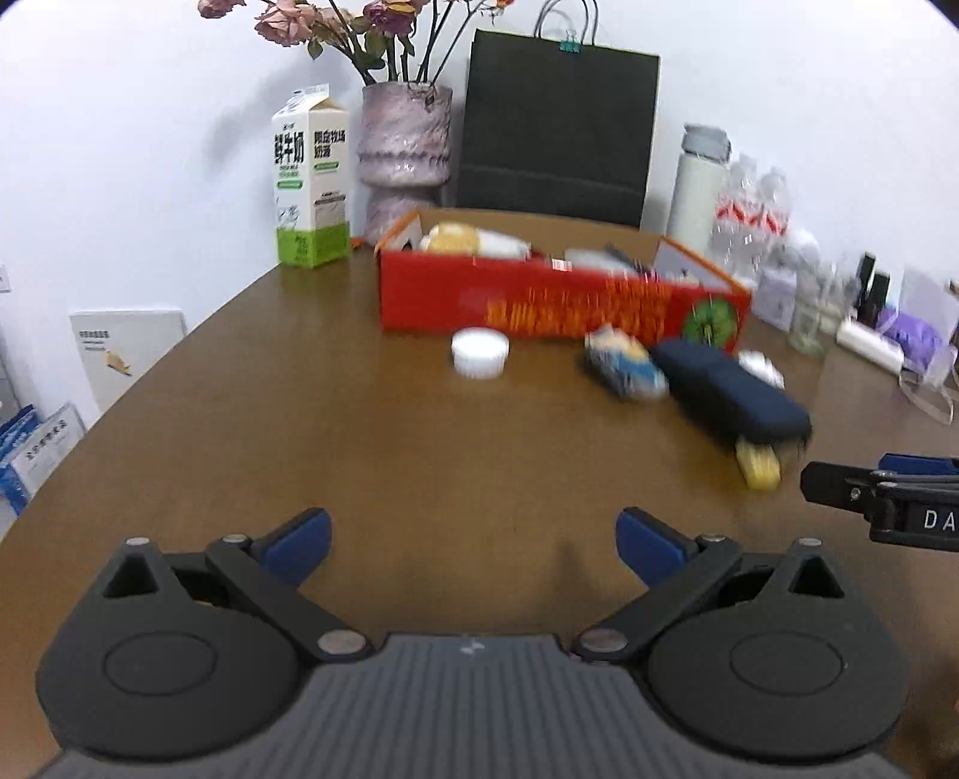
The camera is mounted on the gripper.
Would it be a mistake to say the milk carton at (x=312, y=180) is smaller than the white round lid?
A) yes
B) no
A

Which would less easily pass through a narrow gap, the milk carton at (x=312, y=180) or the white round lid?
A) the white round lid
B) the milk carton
B

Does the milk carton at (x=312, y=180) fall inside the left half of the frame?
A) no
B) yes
B

